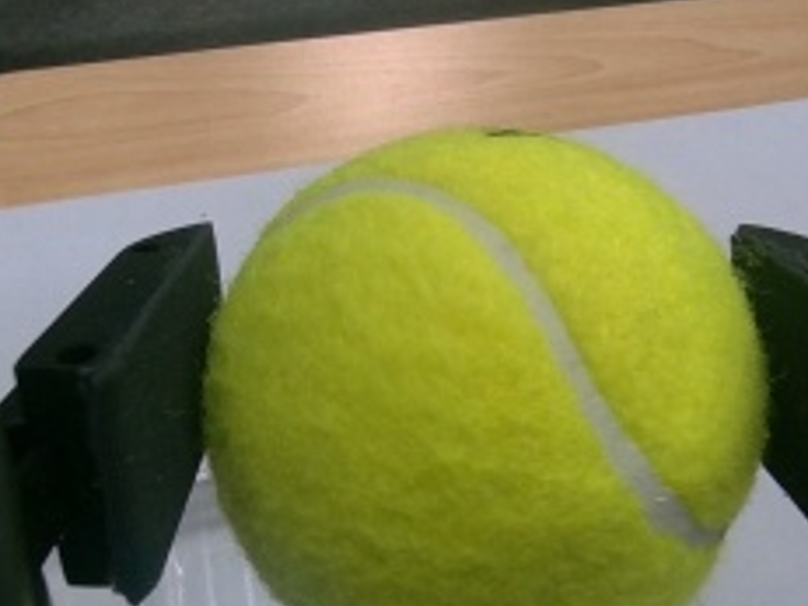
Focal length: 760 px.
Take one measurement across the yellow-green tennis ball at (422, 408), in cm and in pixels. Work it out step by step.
Physical size ≈ 6.8 cm
Edge pixels: (208, 408), (764, 408)
Apparent size = 764 - 208 = 556 px
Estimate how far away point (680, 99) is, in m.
0.36
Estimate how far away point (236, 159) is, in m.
0.32
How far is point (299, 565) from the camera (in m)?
0.09
